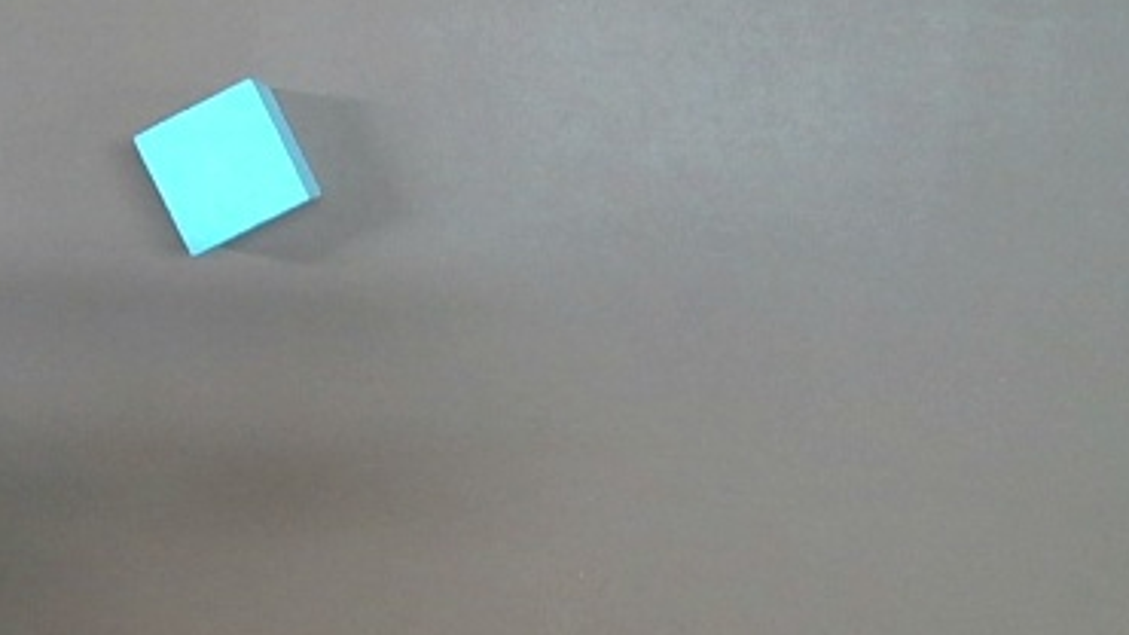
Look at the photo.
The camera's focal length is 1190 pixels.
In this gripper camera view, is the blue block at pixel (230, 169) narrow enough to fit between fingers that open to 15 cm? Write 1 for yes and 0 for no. 1
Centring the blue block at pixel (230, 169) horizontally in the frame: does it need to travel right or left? right
